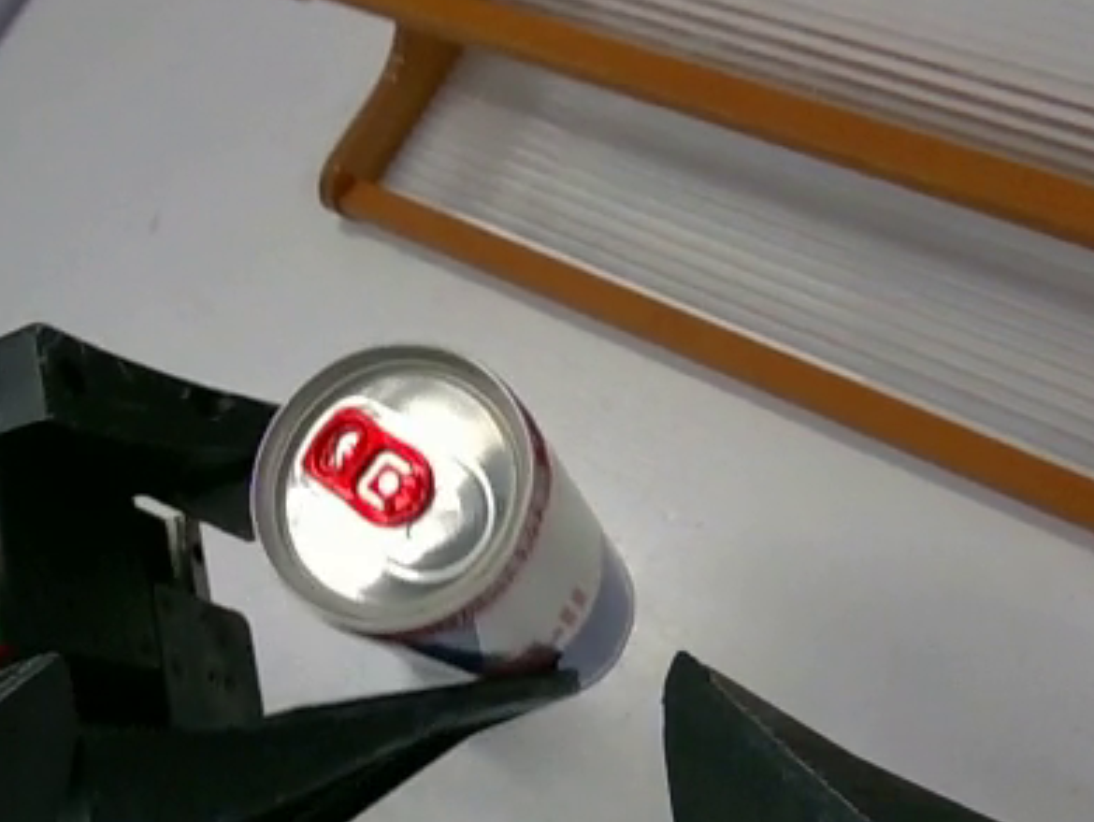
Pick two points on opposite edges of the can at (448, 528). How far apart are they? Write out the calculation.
True span ~ 4.9 cm
Opposite edges: (409, 647), (498, 378)
Span in the image = sqrt((498 - 409)**2 + (647 - 378)**2) = 283 px
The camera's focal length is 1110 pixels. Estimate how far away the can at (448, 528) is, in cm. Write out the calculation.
Depth = focal length * true span / span in the image = 1110 * 4.9 / 283 = 19.2 cm
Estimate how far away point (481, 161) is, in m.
0.65
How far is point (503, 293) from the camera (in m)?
0.62
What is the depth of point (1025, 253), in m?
0.54
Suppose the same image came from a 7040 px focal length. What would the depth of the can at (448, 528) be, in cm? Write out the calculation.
Depth = focal length * true span / span in the image = 7040 * 4.9 / 283 = 121.9 cm
